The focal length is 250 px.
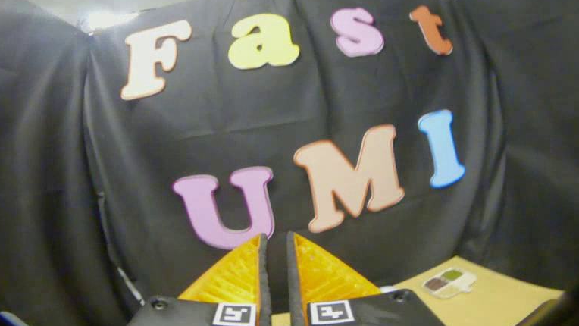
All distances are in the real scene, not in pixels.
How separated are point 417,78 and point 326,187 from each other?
1.842 ft

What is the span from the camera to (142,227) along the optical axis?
701 millimetres

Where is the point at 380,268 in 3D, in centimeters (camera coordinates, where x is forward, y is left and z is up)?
(76.1, -31.7, -42.7)

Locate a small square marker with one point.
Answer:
(233, 315)

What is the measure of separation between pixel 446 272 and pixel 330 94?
833 millimetres

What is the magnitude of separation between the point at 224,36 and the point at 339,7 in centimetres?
45.7

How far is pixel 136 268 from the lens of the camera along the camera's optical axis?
2.263ft

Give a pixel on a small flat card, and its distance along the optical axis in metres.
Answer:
[449, 283], 0.594 metres

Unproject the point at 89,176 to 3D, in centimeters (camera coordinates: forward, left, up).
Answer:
(66.6, 69.8, -7.6)

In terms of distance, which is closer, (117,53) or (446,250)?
(117,53)

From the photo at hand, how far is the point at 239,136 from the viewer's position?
2.360ft

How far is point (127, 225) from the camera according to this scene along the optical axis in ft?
2.283

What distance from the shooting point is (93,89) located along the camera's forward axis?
2.206ft

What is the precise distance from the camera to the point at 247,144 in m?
0.721

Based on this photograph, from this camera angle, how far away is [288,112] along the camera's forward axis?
0.730 m

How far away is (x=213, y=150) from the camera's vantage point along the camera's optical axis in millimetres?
716

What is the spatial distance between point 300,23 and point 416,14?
54.2cm
